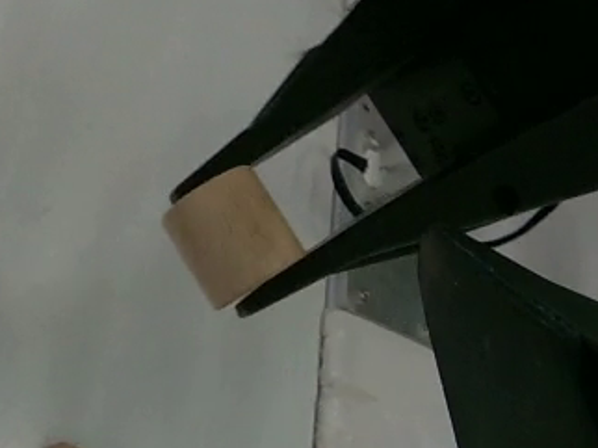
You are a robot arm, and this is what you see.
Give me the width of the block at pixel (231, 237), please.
The block at pixel (231, 237): about 3.1 centimetres.
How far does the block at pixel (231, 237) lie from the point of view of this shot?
Roughly 20.4 centimetres from the viewpoint.
